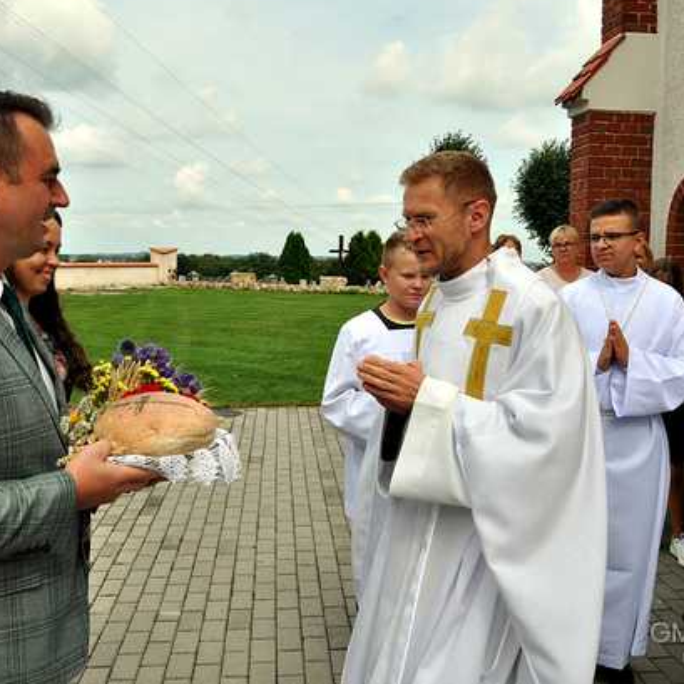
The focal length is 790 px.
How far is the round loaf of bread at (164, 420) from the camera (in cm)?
186.4
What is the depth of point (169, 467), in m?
1.886
